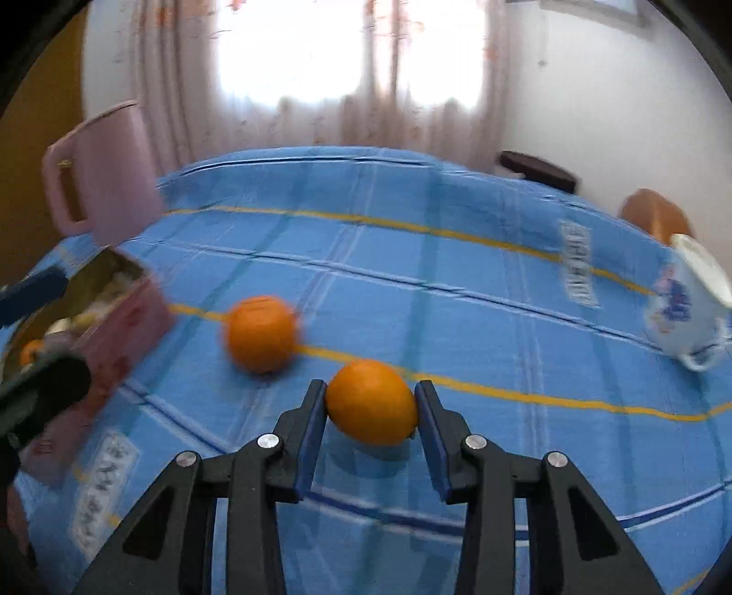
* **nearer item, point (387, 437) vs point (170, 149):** point (387, 437)
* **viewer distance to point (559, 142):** 1.49 metres
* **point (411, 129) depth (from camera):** 1.30 metres
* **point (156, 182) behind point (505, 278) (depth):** 0.11 metres
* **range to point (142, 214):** 0.30 metres
